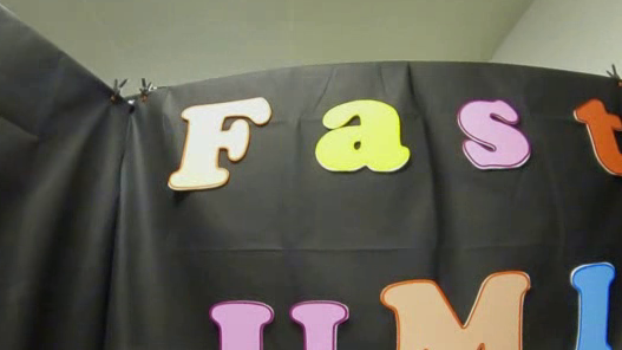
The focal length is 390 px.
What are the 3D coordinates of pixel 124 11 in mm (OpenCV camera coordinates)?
(-1039, -1175, 1877)

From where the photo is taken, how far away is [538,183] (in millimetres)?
799

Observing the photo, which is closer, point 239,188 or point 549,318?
point 549,318

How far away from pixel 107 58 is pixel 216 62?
0.750m

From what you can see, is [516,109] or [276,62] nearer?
[516,109]

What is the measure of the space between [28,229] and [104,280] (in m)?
0.279

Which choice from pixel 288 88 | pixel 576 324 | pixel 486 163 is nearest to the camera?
pixel 576 324

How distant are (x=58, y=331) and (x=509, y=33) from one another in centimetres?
262.5

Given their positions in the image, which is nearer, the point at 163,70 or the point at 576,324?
the point at 576,324

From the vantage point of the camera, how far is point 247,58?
233.1 centimetres

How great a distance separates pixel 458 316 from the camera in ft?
2.247

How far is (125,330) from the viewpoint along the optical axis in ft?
2.473

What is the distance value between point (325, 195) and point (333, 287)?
235mm

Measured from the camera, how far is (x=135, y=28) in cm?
202.2

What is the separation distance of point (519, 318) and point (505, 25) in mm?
2001

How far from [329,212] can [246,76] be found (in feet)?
1.857

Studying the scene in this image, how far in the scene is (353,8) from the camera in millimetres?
1974

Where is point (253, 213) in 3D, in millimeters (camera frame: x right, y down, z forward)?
(-133, 99, 856)

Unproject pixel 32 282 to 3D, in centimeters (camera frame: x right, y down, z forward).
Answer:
(-56.5, 22.1, 58.6)

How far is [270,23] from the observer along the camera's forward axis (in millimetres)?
2075

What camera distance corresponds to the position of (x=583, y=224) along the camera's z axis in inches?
28.36

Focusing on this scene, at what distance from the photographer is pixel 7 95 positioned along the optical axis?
1.967 ft

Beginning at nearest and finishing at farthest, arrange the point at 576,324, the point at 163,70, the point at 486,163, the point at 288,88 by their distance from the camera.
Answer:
the point at 576,324, the point at 486,163, the point at 288,88, the point at 163,70
